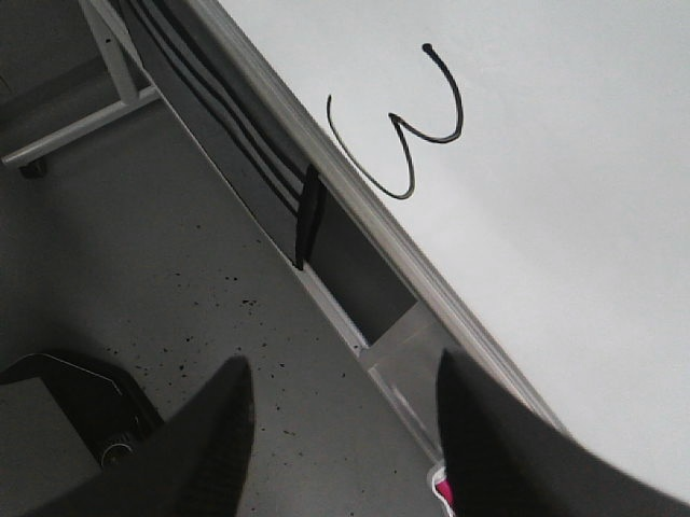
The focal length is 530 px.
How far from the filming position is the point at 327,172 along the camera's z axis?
1.080 feet

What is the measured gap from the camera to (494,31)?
0.250 meters

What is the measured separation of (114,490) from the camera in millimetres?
66

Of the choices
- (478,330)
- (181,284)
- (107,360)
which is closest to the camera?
(478,330)

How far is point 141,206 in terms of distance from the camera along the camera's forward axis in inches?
45.60

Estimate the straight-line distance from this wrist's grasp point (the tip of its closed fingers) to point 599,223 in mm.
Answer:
176

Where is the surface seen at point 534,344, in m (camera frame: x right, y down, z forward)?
(0.098, 0.051, 0.280)

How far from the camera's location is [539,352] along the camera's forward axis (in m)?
0.279

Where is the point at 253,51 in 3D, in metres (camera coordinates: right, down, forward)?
(-0.062, -0.127, 0.343)

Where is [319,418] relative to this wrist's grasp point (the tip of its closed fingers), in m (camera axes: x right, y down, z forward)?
(-0.060, 0.309, 0.935)

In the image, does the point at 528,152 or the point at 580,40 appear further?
the point at 528,152

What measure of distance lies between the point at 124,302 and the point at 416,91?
95.9 cm

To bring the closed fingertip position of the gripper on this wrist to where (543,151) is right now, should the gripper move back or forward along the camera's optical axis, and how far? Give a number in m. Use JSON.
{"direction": "forward", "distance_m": 0.133}

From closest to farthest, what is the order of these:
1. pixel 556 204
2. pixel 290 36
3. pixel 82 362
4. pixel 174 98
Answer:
1. pixel 556 204
2. pixel 290 36
3. pixel 174 98
4. pixel 82 362

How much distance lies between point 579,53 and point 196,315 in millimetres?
979

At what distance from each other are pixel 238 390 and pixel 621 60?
8.31 inches

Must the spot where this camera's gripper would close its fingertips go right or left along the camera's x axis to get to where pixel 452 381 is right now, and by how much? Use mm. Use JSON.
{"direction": "right", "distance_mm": 19}

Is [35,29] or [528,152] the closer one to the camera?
[528,152]

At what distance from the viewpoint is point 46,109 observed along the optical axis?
1.149 m

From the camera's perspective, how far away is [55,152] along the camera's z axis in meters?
1.171

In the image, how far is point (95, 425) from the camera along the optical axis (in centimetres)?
85.7

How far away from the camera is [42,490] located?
0.660 meters

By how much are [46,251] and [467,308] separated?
1.058m

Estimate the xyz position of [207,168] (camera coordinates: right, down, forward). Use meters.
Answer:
(-0.322, -0.179, 1.200)

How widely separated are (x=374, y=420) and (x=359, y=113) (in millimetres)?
872

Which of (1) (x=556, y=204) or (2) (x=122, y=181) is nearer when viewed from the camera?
(1) (x=556, y=204)

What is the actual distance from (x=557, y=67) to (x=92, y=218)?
1.105 m
